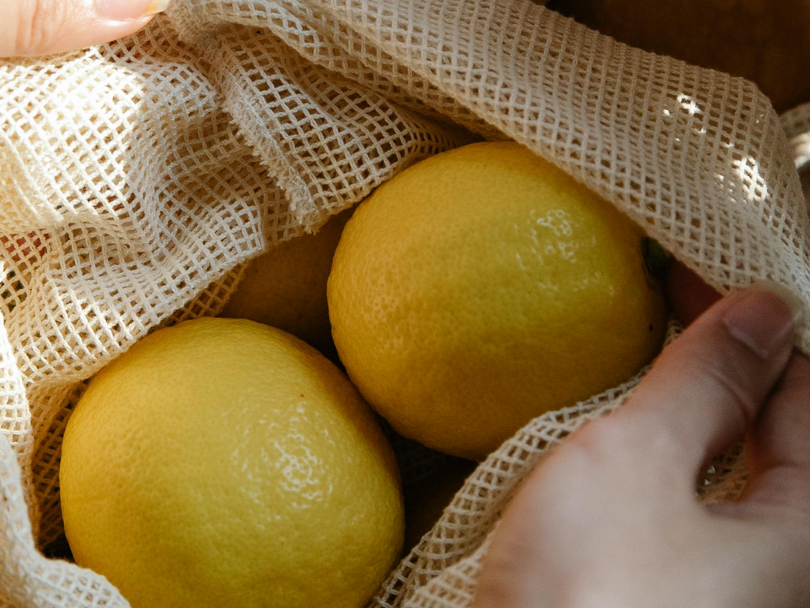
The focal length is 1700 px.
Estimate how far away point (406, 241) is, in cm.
33.5
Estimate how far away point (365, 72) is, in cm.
36.5
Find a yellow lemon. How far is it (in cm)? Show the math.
Location: (232, 484)
Edges: (80, 404), (392, 564)
Apparent span = sqrt((392 - 80)^2 + (564 - 404)^2) = 351 px
Actual span: about 6.7 cm
Depth = focal length * actual span / apparent span = 1700 * 6.7 / 351 = 32.5 cm
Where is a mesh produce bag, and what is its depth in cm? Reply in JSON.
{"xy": [154, 244], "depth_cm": 35.8}
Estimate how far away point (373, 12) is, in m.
0.355
